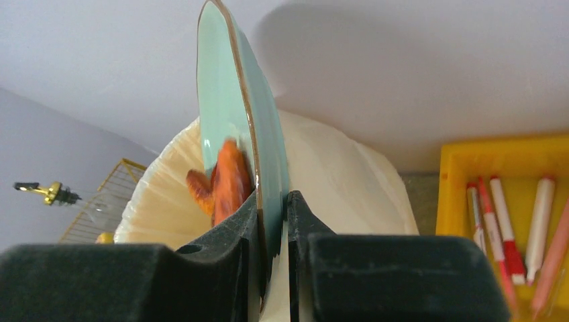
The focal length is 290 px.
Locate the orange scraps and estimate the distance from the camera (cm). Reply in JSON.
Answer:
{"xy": [224, 180], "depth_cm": 17.7}

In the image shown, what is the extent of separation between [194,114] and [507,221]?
1.337ft

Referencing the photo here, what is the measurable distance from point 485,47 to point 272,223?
0.19 metres

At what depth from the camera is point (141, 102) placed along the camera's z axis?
1.412 ft

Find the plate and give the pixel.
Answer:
[231,114]

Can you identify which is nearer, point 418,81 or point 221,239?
point 221,239

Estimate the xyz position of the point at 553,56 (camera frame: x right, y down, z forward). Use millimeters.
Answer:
(172, -67, 187)

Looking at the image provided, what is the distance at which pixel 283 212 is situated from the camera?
12.6 centimetres

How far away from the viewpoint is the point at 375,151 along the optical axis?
0.38m

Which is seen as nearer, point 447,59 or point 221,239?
point 221,239

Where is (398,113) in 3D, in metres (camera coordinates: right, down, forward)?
(0.108, -0.047, 0.290)

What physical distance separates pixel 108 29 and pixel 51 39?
0.349 ft

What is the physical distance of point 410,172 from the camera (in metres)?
0.41

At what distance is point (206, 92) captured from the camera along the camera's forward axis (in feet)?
0.79

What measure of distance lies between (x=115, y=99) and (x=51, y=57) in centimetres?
9.7

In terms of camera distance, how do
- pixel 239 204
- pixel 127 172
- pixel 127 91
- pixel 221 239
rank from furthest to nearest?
pixel 127 172 > pixel 127 91 > pixel 239 204 > pixel 221 239

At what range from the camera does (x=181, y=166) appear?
0.33 metres

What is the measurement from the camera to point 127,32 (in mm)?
279

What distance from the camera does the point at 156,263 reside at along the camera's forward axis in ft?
0.12
